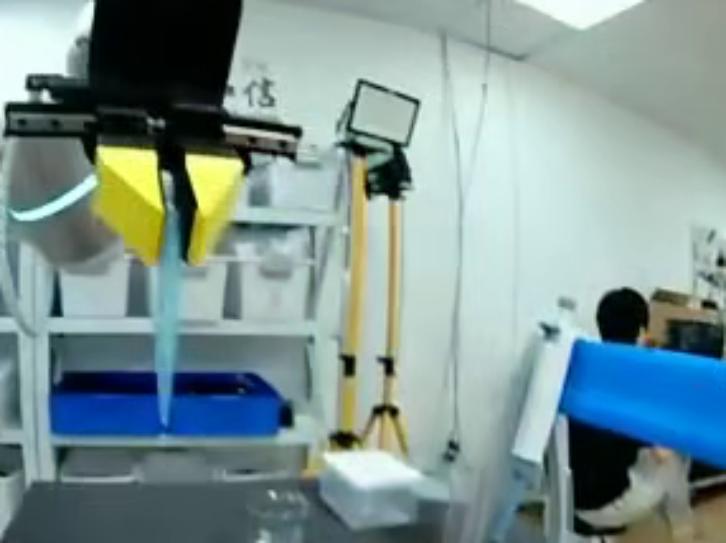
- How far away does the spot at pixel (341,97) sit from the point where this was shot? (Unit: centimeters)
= 271.2
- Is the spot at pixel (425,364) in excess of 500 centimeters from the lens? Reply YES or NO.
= NO
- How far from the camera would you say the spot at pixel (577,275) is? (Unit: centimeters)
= 327.4
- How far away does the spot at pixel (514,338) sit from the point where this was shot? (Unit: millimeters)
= 3029
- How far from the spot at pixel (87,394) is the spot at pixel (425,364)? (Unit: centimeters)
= 171.3
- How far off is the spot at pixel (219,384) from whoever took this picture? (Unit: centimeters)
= 220.9
